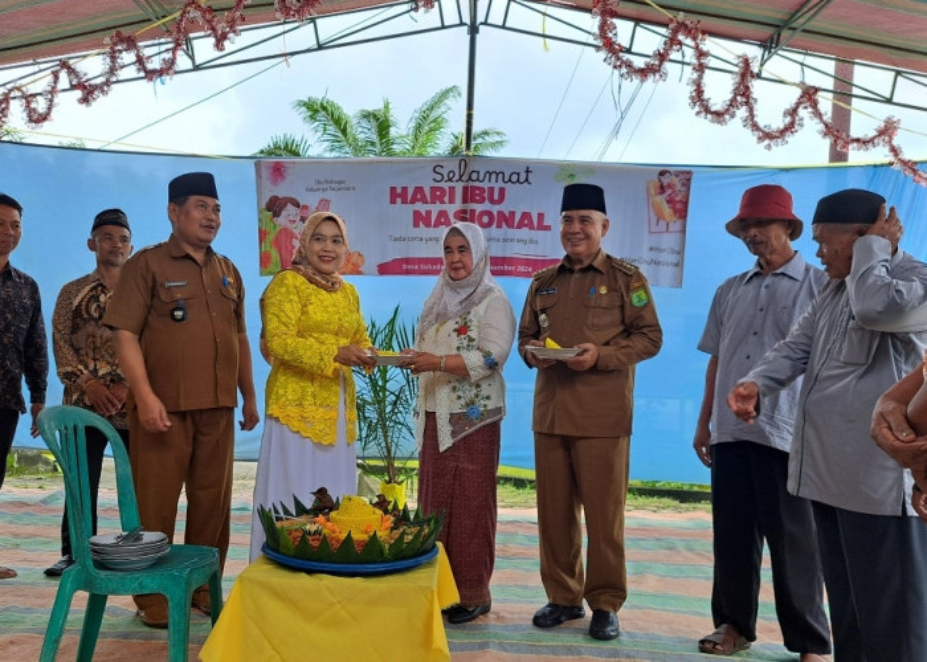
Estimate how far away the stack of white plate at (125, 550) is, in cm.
255.9
